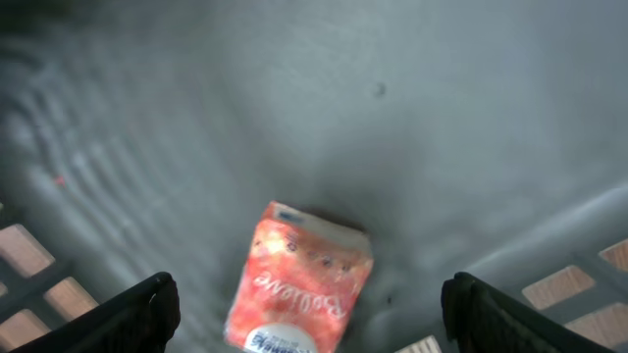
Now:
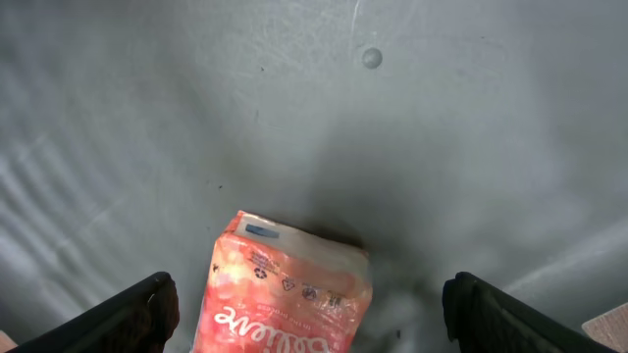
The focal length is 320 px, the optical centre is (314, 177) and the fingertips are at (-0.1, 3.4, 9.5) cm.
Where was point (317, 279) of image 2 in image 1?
[333, 253]
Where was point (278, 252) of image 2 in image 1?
[305, 232]
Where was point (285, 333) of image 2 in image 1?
[307, 292]
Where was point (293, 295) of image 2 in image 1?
[315, 264]
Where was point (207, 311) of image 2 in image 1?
[249, 275]
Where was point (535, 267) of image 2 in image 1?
[493, 249]
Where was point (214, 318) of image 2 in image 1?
[254, 280]
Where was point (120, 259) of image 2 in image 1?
[173, 237]
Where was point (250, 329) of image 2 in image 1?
[281, 289]
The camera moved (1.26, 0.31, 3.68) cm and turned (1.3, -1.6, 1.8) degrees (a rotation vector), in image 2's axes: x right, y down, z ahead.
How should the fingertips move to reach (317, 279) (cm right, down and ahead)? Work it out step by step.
Match in image 1: (333, 253)
Lens distortion: small
With the camera's turn undone = (333, 253) rotated by (-1.3, 1.6, -1.8) degrees = (345, 260)
Shift in x = 345 - 317 = 28 px
Pixels from centre = 345 - 314 = 31 px
Depth = (focal length · move right - pixels from centre · move ahead) / shift = (320 · 1.26 - 31 · 3.68) / 28 = (403.2 - 114.08) / 28 = 289.12 / 28 = 10.3 cm
Right of the camera = (x - centre x) · depth / focal length = (317 - 314) · 10.3 / 320 = 0.1 cm
Down from the camera = (y - centre y) · depth / focal length = (279 - 177) · 10.3 / 320 = 3.3 cm
Offset = (right, down, depth) - fingertips = (0.1, 3.3, 10.3) - (-0.1, 3.4, 9.5) = (0.2, -0.1, 0.8) cm
Between the fingers? maybe
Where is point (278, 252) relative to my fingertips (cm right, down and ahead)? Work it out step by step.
Match in image 1: (305, 232)
Lens distortion: small
With the camera's turn undone = (305, 232) rotated by (-1.3, 1.6, -1.8) degrees = (316, 240)
Shift in x = 316 - 278 = 38 px
Pixels from centre = 316 - 314 = 2 px
Depth = (focal length · move right - pixels from centre · move ahead) / shift = (320 · 1.26 - 2 · 3.68) / 38 = (403.2 - 7.36) / 38 = 395.84 / 38 = 10.4 cm
Right of the camera = (x - centre x) · depth / focal length = (278 - 314) · 10.4 / 320 = -1.2 cm
Down from the camera = (y - centre y) · depth / focal length = (252 - 177) · 10.4 / 320 = 2.4 cm
Offset = (right, down, depth) - fingertips = (-1.2, 2.4, 10.4) - (-0.1, 3.4, 9.5) = (-1.1, -1.0, 0.9) cm
Between the fingers? maybe
